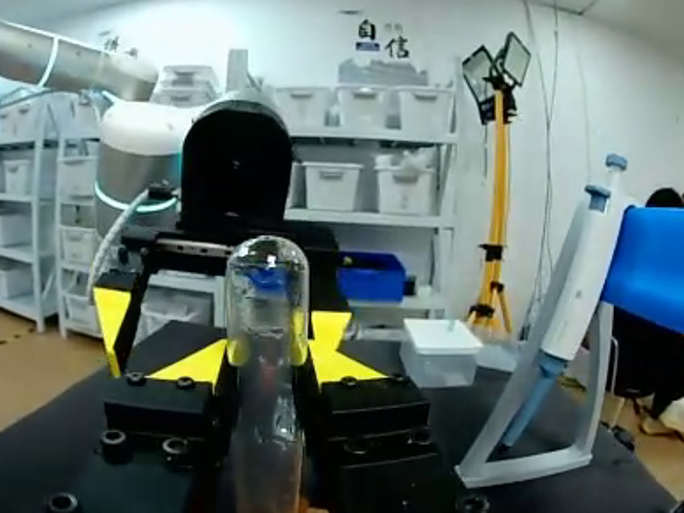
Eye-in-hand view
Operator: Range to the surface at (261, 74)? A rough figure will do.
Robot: The depth is 2.21 m.
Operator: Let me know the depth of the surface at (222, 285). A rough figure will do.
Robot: It's 1.87 m away.
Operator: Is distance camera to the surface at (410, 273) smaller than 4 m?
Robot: Yes.
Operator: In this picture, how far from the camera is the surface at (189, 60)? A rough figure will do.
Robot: It's about 2.19 m away.
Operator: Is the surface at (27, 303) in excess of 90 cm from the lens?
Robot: Yes.
